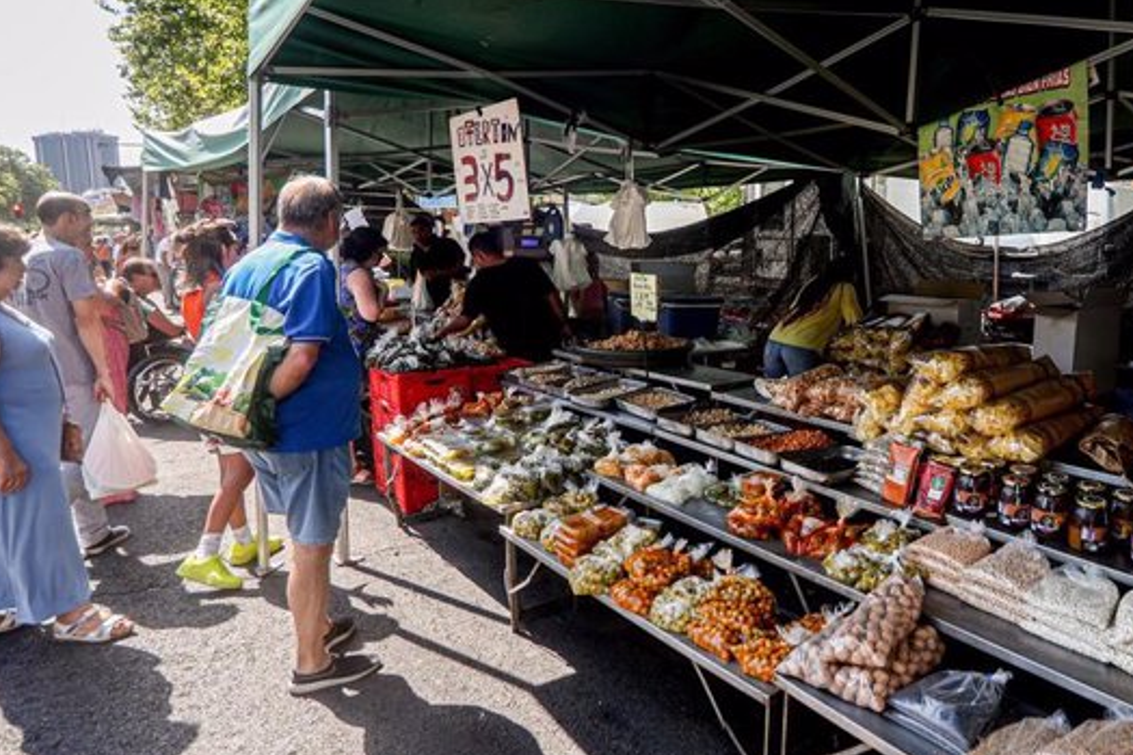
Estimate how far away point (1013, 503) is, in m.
2.84
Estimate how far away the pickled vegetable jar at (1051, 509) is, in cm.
278.9
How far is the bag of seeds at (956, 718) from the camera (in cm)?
238.9
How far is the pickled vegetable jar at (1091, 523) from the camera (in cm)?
267.4
